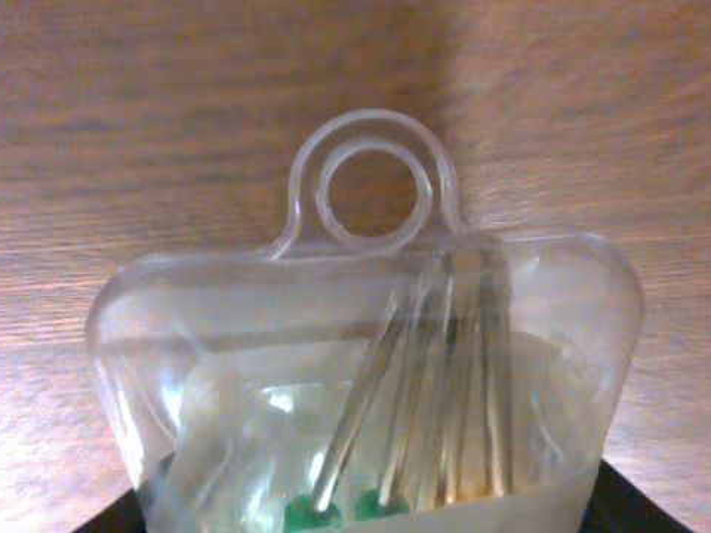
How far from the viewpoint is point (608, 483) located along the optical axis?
6.4 cm

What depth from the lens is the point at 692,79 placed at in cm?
10.7

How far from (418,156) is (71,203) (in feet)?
0.275

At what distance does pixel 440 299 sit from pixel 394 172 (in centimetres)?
3.3

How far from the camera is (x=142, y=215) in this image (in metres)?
0.119

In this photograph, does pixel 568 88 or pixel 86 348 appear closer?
pixel 568 88

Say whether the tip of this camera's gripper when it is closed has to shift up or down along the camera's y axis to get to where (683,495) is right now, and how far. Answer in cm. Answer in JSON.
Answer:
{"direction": "down", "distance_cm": 3.7}

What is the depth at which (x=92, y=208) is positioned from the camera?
0.388 feet

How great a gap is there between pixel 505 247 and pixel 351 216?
0.130ft

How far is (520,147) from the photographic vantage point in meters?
0.112

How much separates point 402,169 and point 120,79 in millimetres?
67

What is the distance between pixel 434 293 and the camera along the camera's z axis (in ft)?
0.392

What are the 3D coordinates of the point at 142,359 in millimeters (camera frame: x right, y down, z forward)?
(-54, 24, 125)

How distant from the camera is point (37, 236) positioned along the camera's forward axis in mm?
121

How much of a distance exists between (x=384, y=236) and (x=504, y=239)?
0.099ft

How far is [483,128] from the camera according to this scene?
11.1 centimetres

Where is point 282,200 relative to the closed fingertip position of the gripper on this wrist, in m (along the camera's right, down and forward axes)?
(-0.022, -0.050, 0.022)

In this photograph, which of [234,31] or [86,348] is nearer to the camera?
[234,31]

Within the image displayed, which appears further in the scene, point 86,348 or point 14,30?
point 86,348

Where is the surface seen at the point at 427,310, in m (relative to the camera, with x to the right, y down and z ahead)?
(0.018, 0.011, 0.119)

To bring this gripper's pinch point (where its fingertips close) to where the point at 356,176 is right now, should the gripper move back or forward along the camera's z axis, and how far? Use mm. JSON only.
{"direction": "forward", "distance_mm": 20}

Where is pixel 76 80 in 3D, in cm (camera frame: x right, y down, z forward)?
(-6.2, -4.2, 11.0)

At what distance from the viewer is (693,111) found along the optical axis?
0.358 ft

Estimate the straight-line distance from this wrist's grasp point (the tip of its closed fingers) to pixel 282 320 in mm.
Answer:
42
